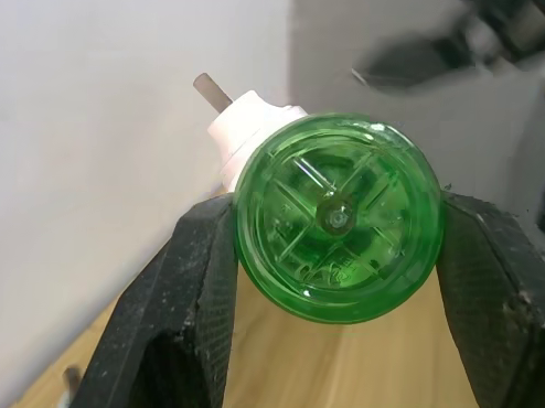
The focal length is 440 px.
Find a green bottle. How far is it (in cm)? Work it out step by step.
Position in the image: (339, 215)
Edge pixels: (338, 115), (338, 322)
Apparent span = 322 − 115 = 207 px
Real span ≈ 4.5 cm
Distance from the camera = focal length × real span / apparent span = 440 × 4.5 / 207 = 9.6 cm
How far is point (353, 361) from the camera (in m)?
0.313
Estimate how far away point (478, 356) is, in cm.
7.3
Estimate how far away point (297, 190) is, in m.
0.096
